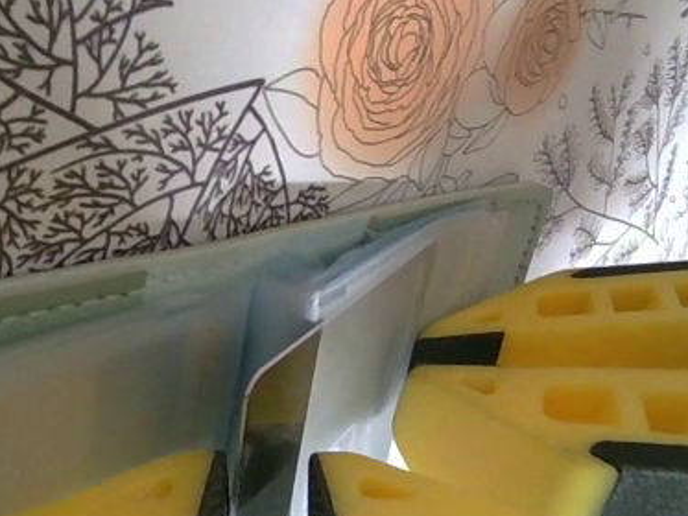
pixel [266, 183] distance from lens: 9.7 cm
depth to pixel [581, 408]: 11.6 cm
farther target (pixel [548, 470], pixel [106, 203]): pixel [548, 470]
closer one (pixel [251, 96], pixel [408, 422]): pixel [251, 96]
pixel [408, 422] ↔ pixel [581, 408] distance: 3.0 cm
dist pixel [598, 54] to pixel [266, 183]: 9.4 cm
